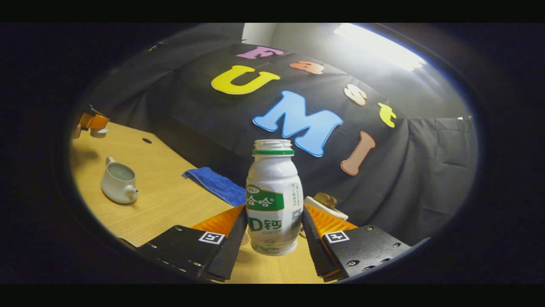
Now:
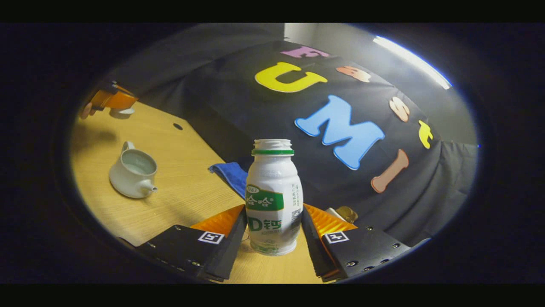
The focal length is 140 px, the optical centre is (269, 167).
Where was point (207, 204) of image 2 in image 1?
[187, 206]
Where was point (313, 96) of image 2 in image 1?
[267, 94]
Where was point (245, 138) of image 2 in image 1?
[211, 143]
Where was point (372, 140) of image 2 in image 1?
[331, 126]
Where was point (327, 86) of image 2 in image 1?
[280, 83]
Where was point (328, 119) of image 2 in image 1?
[283, 113]
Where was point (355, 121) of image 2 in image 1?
[310, 112]
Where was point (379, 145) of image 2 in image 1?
[339, 130]
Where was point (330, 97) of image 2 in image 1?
[284, 93]
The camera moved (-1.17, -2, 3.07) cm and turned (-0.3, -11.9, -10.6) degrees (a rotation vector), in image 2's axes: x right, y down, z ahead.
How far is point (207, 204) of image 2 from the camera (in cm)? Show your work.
Match in image 1: (187, 206)
Lens distortion: too large to triangulate
Depth ≈ 25.1 cm
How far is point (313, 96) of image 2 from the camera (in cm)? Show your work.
Match in image 1: (267, 94)
Lens distortion: too large to triangulate
Depth ≈ 52.0 cm
